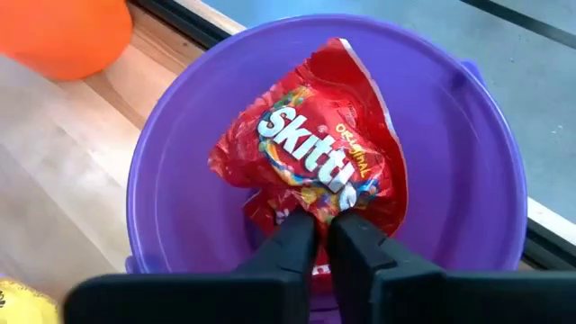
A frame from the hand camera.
I'd like to know the distance between the red candy packet at (314, 148) and the spot at pixel (71, 143). [centimetres] Tell me briefly.
Answer:
Looks like 26.0 centimeters.
How long would a straight line from the spot at pixel (170, 188) to the spot at pixel (530, 141) be (centimetres)? Tell me briefly.
Answer:
Approximately 137.0 centimeters.
Measure the straight-line distance from the spot at pixel (509, 265) to the spot at pixel (390, 70). [centimetres] Answer in a sentence.
Answer:
That's roughly 9.4 centimeters.
If I'm looking through this camera, how far away is the spot at pixel (509, 265) (centimetres)? Tell me briefly.
Answer:
About 9.3 centimeters.
